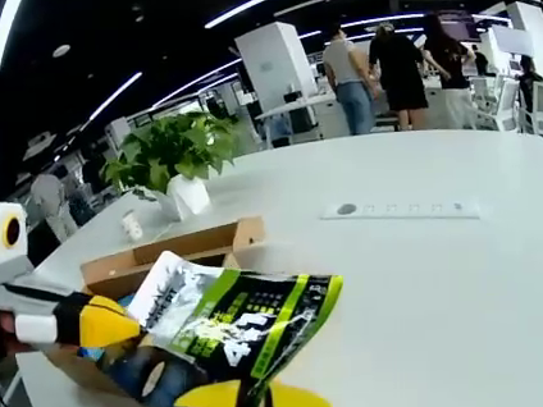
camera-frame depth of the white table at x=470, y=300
roughly 0.229 m
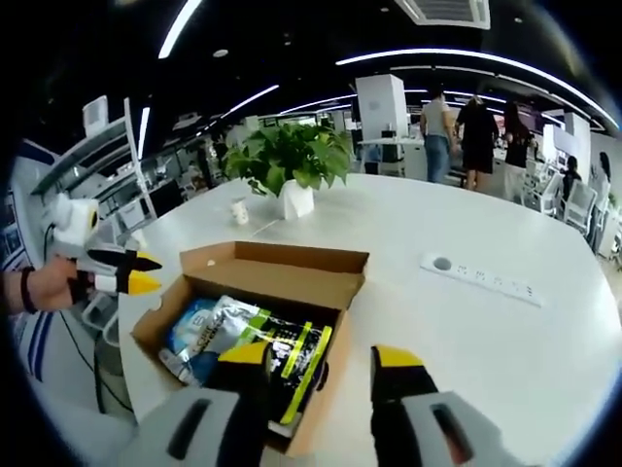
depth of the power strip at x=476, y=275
roughly 0.311 m
